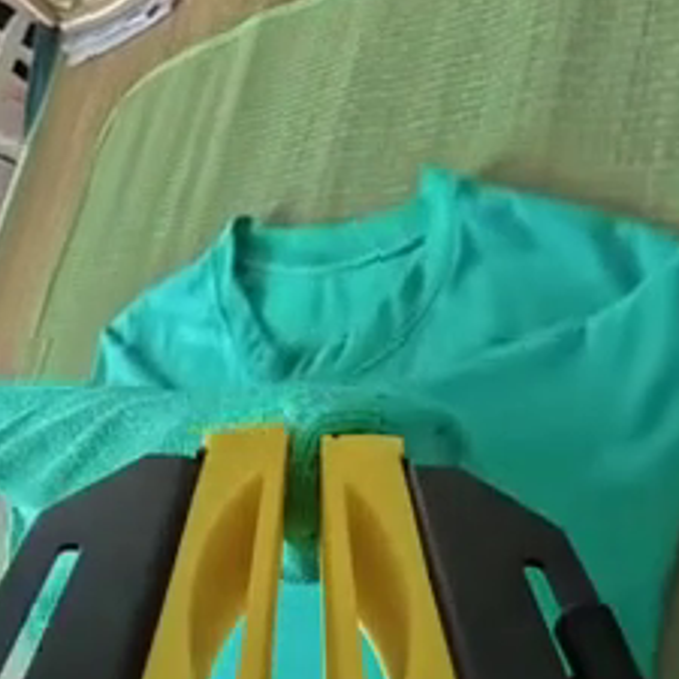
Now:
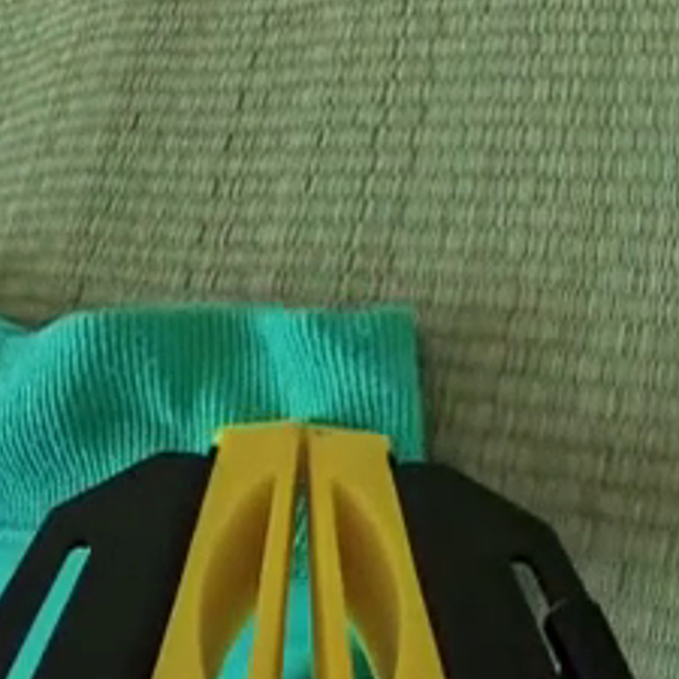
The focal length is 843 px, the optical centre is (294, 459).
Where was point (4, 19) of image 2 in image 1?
[476, 12]
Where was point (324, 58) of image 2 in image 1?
out of view
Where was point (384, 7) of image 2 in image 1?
out of view
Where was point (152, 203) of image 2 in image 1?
[594, 110]
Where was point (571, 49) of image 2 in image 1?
out of view
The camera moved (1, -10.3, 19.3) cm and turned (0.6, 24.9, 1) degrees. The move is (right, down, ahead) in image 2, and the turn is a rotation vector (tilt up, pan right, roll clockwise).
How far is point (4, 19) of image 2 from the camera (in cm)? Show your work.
In image 1: (476, 12)
Lens distortion: too large to triangulate
Estimated depth ≈ 30.5 cm
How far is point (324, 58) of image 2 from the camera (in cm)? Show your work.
In image 1: out of view, so can't triangulate
Estimated depth ≈ 22.8 cm
